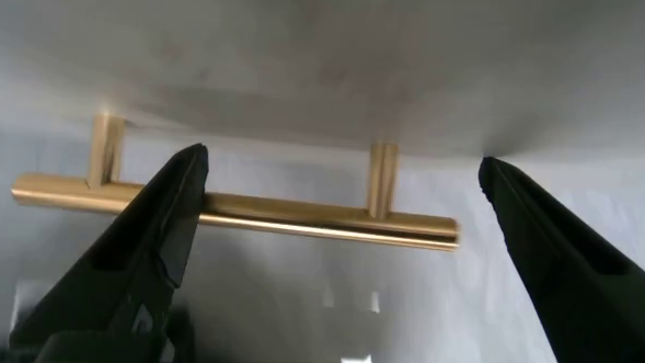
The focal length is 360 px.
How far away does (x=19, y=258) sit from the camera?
0.450 m

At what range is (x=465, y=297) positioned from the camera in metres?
0.482

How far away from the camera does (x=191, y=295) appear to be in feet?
1.629

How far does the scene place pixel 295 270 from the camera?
48.0cm

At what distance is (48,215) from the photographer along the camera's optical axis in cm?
44.9

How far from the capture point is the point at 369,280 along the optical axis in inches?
18.92

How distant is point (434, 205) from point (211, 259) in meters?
0.306

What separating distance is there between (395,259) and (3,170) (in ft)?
1.668

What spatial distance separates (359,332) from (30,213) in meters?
0.455

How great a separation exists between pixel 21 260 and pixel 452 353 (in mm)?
580

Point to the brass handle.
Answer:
(290, 211)

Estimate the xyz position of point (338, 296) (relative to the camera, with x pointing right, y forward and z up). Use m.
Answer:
(0.022, 0.485, -0.155)

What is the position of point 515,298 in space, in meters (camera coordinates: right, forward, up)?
(0.260, 0.483, -0.158)

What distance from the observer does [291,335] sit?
1.618 ft

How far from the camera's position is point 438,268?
0.478 metres
